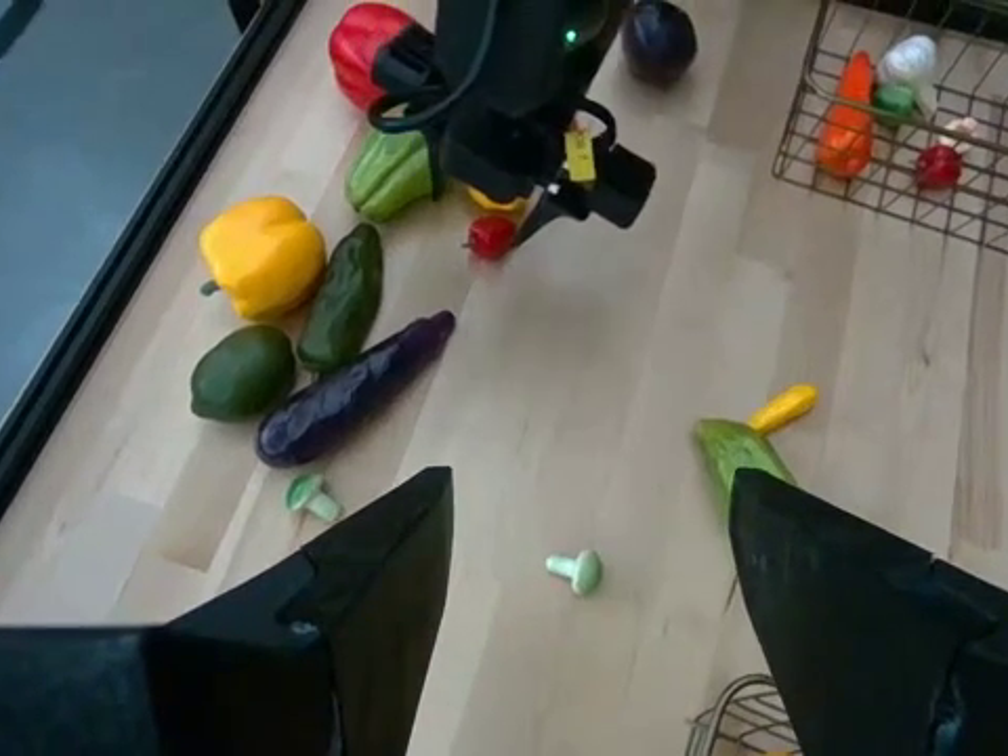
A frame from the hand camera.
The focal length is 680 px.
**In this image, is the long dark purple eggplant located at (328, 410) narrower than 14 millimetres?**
Nope

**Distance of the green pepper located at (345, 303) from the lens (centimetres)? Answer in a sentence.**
The green pepper located at (345, 303) lies at roughly 48.2 centimetres from the camera.

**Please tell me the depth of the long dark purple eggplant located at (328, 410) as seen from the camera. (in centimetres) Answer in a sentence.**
The long dark purple eggplant located at (328, 410) lies at roughly 44.6 centimetres from the camera.

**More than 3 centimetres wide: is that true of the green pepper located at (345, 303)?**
Yep

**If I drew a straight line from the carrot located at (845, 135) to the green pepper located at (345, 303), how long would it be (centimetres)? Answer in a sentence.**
Measured point to point, the carrot located at (845, 135) and the green pepper located at (345, 303) are 41.9 centimetres apart.

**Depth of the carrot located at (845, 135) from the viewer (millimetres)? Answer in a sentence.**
The range from the camera to the carrot located at (845, 135) is 548 millimetres.

